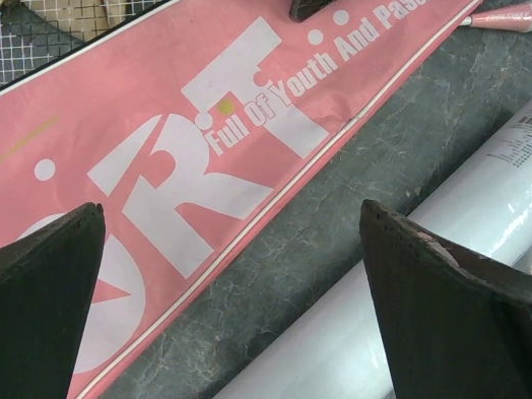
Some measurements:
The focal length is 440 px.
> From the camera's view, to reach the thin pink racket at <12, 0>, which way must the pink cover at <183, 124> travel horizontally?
left
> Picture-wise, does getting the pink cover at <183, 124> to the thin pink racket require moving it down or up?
up
